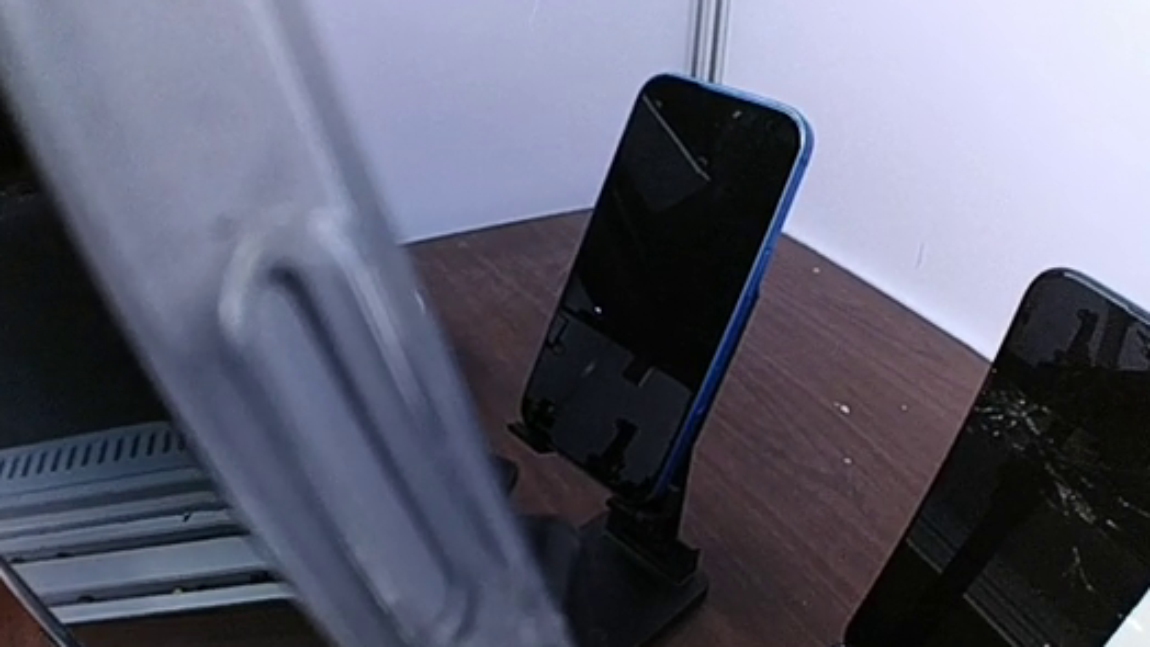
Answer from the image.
Suppose someone insists the dark phone at pixel [1089, 455] is not closer to the camera than the blue-edged phone at pixel [655, 305]. Are they wrong or right? Answer: wrong
Would tapping the dark phone at pixel [1089, 455] from the left move it closer to the middle of the image? Answer: no
In a swap of the blue-edged phone at pixel [655, 305] and the dark phone at pixel [1089, 455], is the dark phone at pixel [1089, 455]'s trip across the image toward the left or right? Answer: left
